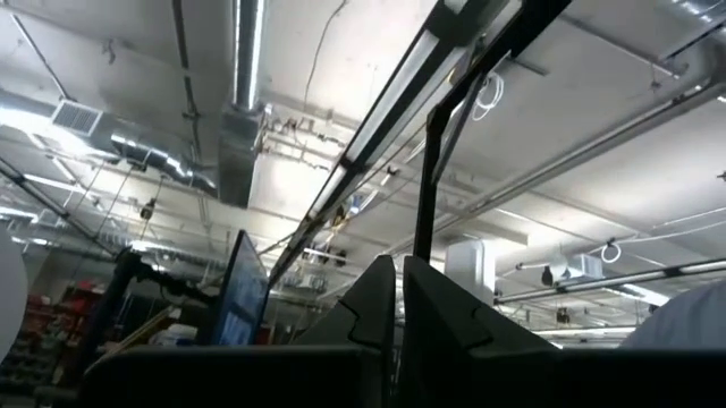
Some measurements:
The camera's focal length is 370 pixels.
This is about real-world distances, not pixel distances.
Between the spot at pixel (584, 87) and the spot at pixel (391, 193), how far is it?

about 1966 mm

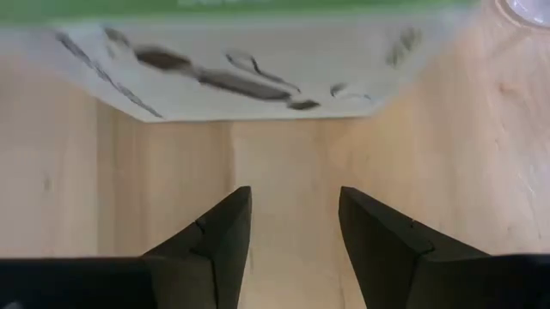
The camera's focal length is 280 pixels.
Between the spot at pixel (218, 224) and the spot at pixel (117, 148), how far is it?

about 100 mm

